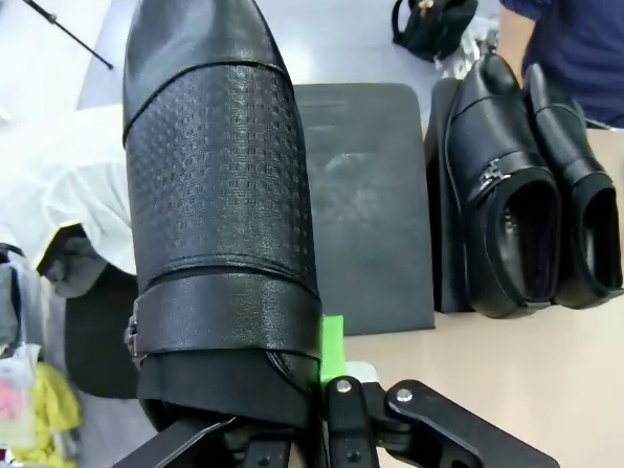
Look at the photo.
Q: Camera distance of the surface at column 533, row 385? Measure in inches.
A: 15.2 in
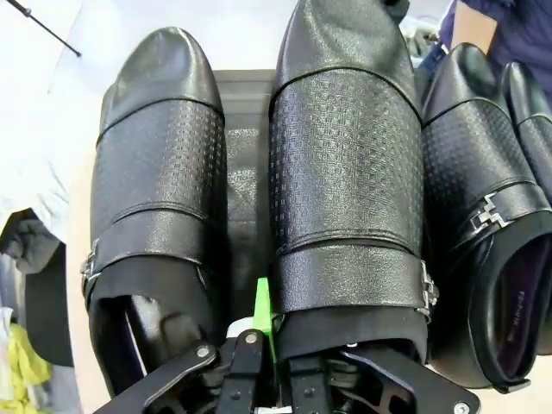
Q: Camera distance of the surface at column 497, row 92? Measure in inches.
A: 7.6 in
